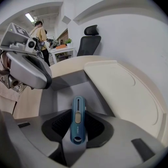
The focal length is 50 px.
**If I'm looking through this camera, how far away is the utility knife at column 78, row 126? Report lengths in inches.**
3.3

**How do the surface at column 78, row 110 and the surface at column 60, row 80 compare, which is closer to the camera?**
surface at column 78, row 110

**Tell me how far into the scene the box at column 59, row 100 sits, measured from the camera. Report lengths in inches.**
5.2

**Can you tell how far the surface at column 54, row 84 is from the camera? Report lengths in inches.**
5.4

